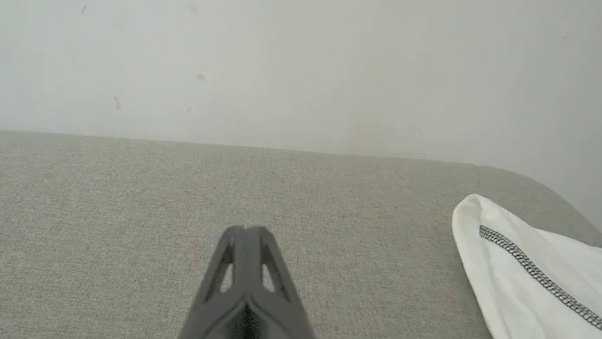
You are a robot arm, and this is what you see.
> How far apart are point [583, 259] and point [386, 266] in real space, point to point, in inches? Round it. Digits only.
6
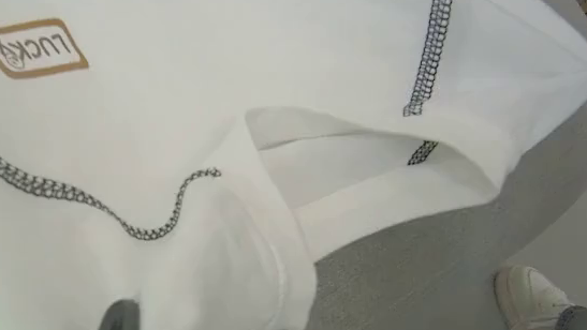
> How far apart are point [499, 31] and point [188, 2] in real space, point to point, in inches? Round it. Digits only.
5
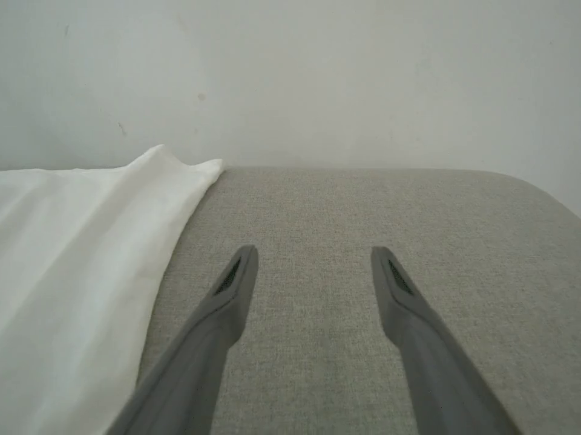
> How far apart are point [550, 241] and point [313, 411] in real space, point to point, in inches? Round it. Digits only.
10
